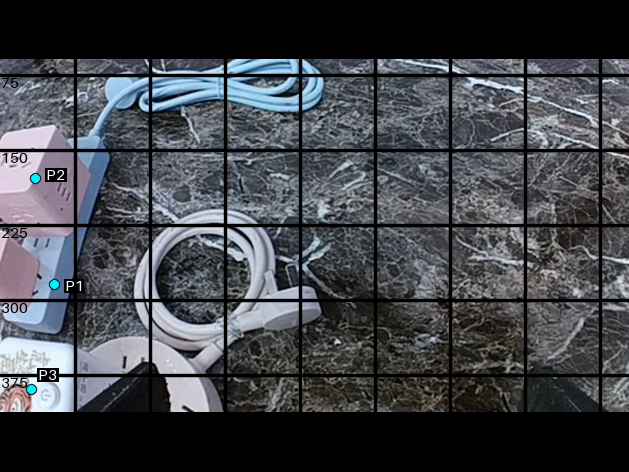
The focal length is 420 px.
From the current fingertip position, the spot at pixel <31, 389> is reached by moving 15.0 cm to the left, 6.4 cm down and 2.5 cm forward.
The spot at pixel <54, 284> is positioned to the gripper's left.
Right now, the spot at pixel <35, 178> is 24.8 cm from the gripper tips.
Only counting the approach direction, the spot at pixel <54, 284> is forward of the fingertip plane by 12.6 cm.
